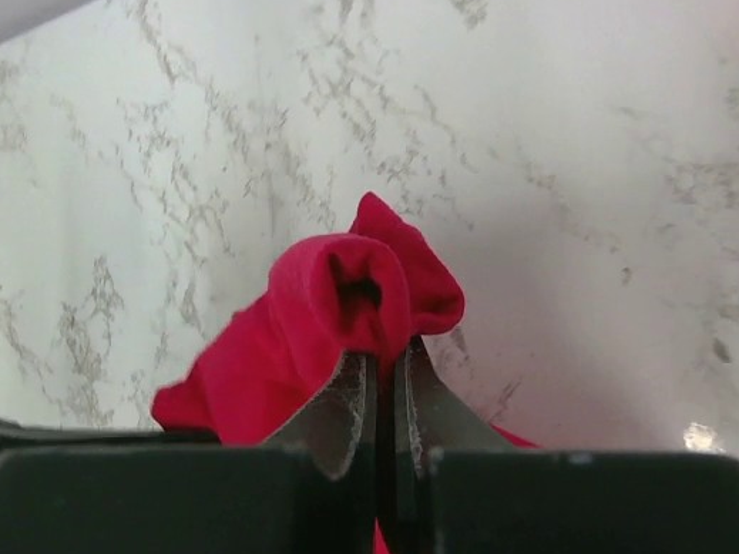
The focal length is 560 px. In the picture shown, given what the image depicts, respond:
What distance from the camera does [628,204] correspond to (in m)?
0.28

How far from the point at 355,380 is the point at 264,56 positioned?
335mm

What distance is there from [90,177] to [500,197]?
32.1 cm

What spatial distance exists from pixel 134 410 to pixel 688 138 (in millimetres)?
382

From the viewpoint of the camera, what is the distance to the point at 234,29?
40.0 cm

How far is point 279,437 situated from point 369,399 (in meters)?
0.02

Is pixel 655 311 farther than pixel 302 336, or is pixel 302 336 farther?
pixel 655 311

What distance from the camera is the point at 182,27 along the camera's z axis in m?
0.42

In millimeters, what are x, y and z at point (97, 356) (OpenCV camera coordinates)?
(-197, 58, 413)

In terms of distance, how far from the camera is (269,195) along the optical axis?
369 mm

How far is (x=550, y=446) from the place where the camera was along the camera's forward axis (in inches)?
11.04

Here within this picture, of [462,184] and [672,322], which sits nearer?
[672,322]

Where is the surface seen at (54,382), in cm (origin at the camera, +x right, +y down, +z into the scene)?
(-23.6, 7.9, 42.8)

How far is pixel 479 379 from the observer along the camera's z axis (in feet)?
0.98

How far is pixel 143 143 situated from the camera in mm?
421

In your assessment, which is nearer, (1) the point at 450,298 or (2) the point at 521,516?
(2) the point at 521,516

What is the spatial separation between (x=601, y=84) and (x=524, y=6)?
0.07 m

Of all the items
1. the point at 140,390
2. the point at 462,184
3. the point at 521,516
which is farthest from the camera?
the point at 140,390

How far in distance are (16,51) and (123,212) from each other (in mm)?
212

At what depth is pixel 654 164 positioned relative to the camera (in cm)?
27.6

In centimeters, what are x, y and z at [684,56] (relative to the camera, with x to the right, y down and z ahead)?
(16.3, -11.4, 27.6)

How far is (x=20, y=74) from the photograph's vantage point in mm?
491

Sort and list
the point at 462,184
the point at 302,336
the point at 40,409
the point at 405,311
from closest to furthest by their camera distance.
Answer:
the point at 405,311 < the point at 302,336 < the point at 462,184 < the point at 40,409
